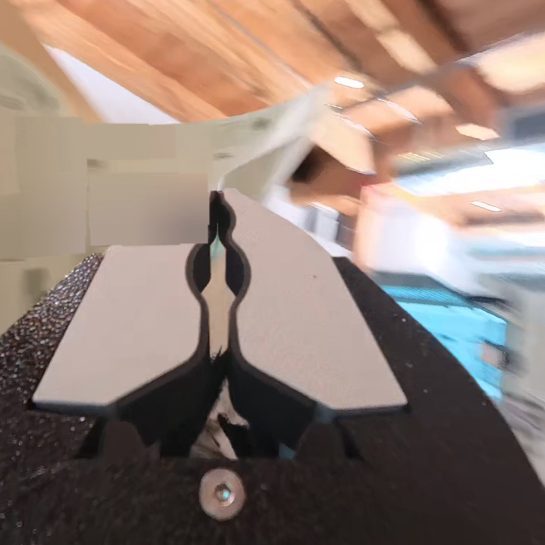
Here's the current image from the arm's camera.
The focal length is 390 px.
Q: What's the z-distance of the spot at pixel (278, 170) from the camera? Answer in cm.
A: 18.5 centimetres
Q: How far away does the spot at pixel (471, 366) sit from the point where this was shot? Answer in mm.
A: 5286 millimetres
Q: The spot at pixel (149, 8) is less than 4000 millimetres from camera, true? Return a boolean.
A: true
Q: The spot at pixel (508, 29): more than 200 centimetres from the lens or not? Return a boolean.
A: true
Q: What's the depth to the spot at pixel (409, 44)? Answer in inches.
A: 103.8 inches
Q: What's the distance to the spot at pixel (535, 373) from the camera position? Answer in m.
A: 5.451 metres
